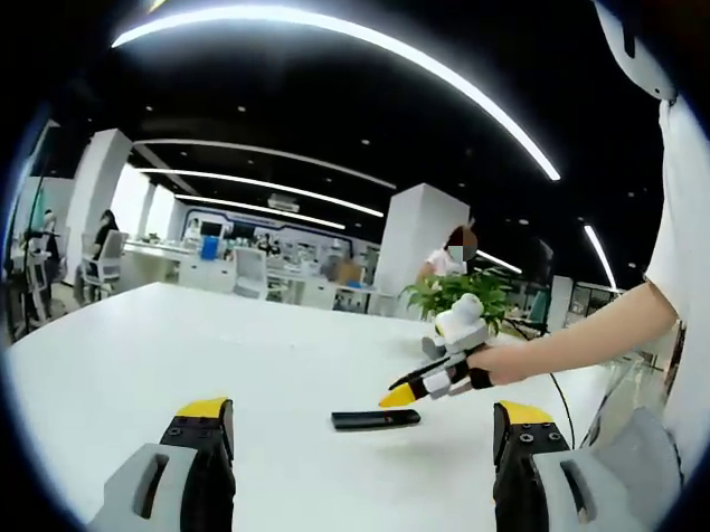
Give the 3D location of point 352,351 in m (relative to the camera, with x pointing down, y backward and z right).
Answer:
(0.246, -0.651, -0.008)

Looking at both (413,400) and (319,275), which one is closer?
(413,400)

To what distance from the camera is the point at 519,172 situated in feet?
6.894

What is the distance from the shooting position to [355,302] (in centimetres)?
375.4

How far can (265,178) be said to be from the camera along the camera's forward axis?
13.940ft

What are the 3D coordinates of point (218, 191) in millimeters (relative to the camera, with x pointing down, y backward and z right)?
(-1786, -4669, -3181)

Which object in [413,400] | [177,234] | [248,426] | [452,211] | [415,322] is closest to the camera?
[248,426]

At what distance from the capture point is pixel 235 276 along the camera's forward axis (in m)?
2.185

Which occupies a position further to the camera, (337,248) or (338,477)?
(337,248)

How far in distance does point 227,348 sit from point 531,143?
2402 millimetres

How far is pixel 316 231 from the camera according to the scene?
488.8 centimetres

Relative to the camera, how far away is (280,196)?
194.36 inches

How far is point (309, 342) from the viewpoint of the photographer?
65.8 cm

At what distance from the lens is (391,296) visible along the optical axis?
326.7cm

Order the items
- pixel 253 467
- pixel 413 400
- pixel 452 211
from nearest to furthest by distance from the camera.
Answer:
pixel 253 467
pixel 413 400
pixel 452 211

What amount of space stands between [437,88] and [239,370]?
2.177 meters

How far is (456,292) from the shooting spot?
2.311ft

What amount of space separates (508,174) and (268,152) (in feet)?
10.858

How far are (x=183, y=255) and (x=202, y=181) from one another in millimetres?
3093

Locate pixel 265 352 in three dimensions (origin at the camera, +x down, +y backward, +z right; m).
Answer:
(0.203, -0.510, -0.217)

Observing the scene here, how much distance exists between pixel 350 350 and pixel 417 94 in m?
2.051

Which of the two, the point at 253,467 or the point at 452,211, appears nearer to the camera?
the point at 253,467

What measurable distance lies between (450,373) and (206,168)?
507.1 cm
